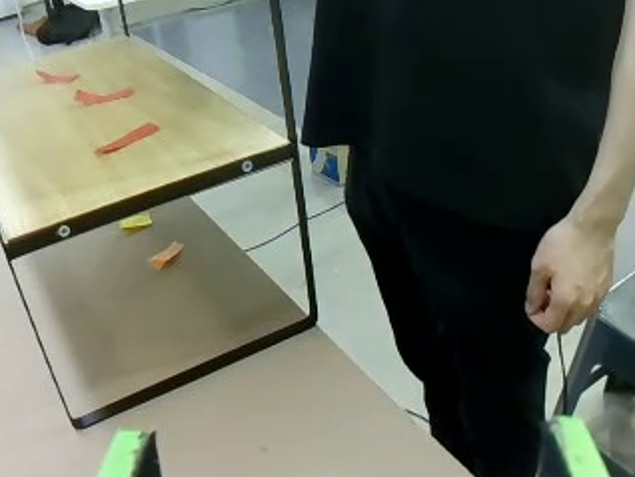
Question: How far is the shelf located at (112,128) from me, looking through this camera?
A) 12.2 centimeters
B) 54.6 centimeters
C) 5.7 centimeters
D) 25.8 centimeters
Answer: B)

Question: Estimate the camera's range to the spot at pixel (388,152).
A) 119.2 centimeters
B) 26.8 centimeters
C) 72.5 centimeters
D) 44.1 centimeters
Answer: C)

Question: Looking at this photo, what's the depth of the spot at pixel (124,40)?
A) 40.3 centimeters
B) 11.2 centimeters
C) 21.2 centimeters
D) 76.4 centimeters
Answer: D)

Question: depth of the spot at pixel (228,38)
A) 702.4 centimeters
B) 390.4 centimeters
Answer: B)

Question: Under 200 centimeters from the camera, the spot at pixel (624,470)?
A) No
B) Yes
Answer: B)

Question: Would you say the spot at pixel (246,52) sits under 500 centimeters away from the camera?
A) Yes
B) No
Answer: A)

